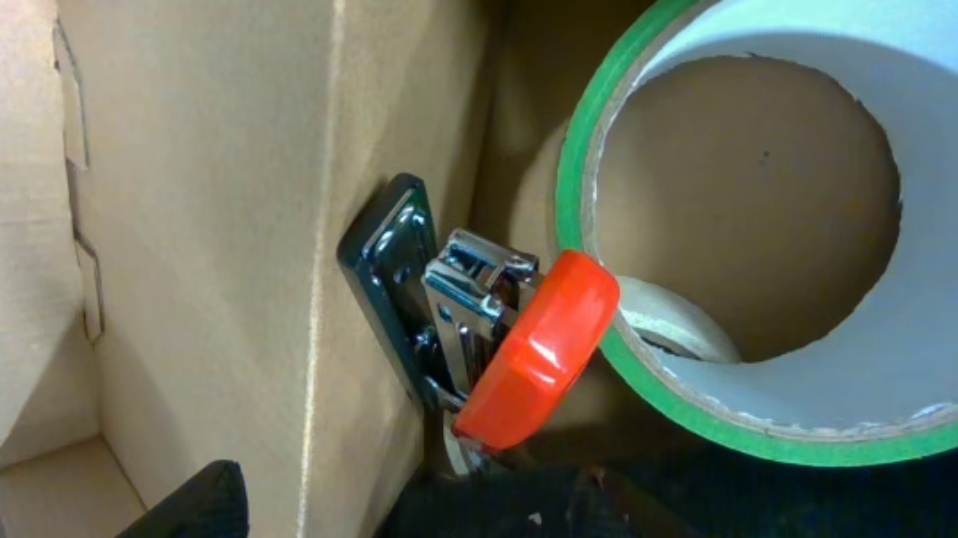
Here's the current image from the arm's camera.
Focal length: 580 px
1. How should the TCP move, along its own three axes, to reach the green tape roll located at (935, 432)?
Right 8.7 centimeters, then up 0.9 centimeters, then forward 0.3 centimeters
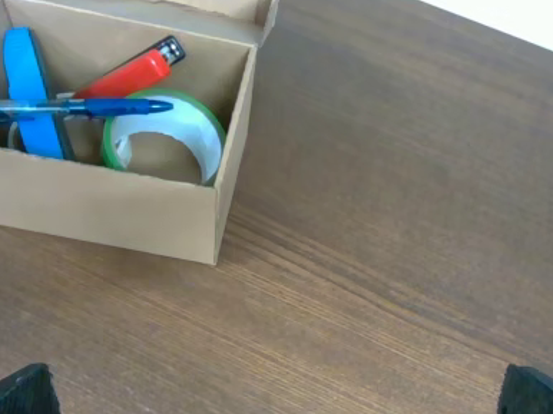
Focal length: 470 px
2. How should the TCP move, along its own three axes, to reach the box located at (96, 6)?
Left 14.2 centimeters, then up 7.1 centimeters, then forward 31.1 centimeters
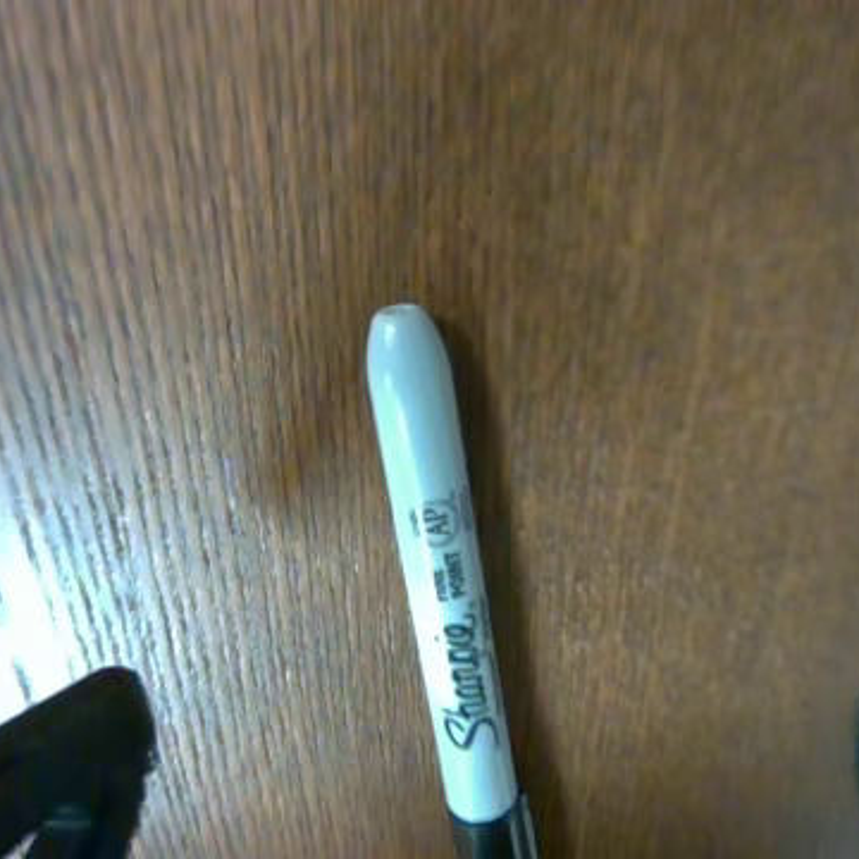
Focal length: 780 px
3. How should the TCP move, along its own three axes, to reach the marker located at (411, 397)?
Left 1.3 centimeters, then up 3.0 centimeters, then forward 2.5 centimeters
